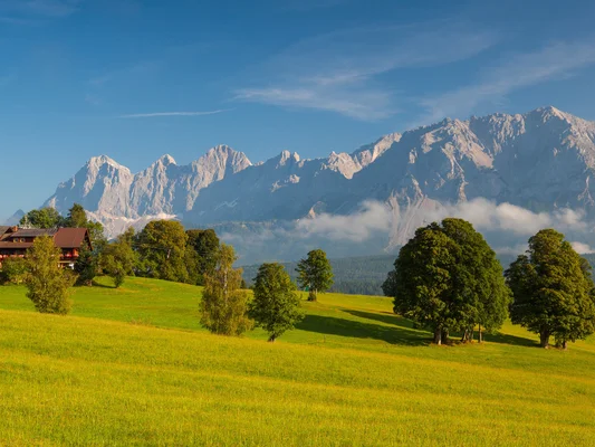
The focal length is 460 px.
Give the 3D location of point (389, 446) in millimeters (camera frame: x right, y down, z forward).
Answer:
(3240, 7883, 16141)

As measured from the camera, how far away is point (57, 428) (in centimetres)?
1520

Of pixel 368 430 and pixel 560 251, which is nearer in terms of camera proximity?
pixel 368 430

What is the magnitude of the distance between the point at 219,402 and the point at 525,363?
41.1 meters

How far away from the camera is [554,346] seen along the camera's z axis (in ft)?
224

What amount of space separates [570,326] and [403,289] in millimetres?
24312

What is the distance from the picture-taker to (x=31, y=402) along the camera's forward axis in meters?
17.5

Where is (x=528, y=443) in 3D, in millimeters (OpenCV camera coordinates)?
(9499, 9023, 18680)

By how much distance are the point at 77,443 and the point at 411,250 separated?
54594mm

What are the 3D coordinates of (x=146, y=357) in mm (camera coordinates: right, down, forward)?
(-9591, 8511, 29285)

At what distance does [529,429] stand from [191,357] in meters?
20.0

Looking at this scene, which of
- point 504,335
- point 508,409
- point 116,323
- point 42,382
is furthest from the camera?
point 504,335

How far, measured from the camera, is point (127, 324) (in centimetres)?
4454

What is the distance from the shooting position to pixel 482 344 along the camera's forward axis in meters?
63.7

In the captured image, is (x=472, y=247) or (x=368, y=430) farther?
(x=472, y=247)

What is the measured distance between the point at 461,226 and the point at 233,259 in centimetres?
3302

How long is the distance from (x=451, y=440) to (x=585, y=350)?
67374mm

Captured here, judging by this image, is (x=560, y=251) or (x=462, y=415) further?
(x=560, y=251)

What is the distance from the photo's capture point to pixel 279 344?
41802mm

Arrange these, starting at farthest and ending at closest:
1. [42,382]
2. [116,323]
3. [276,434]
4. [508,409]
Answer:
[116,323], [508,409], [42,382], [276,434]

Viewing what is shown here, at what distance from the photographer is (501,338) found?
73051mm

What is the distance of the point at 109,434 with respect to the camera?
594 inches

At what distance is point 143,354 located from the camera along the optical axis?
2957 cm
